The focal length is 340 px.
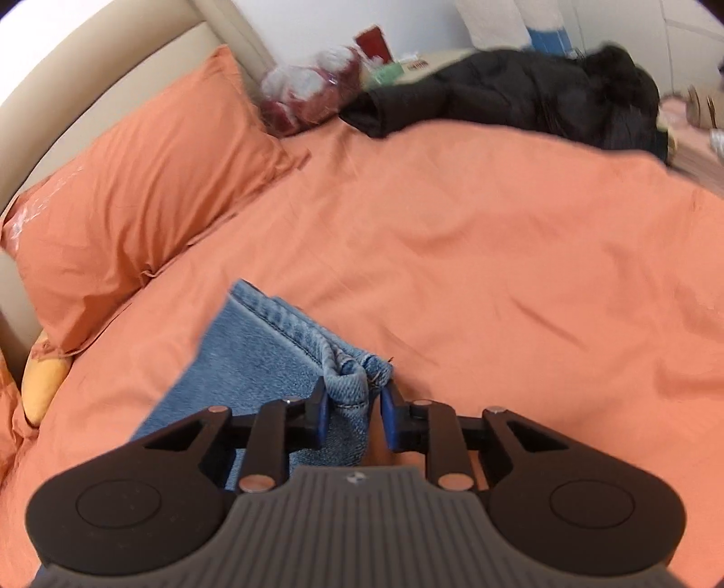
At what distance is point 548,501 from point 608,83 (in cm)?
73.5

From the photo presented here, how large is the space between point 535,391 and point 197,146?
555 mm

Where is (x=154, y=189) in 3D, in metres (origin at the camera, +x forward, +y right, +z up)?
(0.435, -0.338, 0.188)

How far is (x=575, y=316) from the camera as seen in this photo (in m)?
0.172

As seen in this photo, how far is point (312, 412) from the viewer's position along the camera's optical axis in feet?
0.318

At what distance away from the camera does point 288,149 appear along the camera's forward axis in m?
0.523

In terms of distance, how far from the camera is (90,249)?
412 millimetres

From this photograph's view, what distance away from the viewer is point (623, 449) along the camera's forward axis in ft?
0.413

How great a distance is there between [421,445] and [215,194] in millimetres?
507

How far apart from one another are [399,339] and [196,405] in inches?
5.49

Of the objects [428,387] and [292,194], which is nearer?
[428,387]

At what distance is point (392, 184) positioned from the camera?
1.109ft

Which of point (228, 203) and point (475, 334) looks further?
point (228, 203)

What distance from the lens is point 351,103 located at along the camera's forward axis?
0.424m

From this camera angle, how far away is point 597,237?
0.200 m

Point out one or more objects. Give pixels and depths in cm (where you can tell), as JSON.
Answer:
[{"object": "jeans", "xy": [290, 344]}, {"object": "beige headboard", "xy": [104, 77]}, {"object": "black jacket", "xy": [521, 100], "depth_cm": 45.6}, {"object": "plastic bag", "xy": [308, 95], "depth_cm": 47.7}, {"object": "orange bedspread", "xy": [498, 272], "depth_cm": 21.8}]

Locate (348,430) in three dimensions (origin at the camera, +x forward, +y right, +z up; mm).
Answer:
(133, -7, -51)
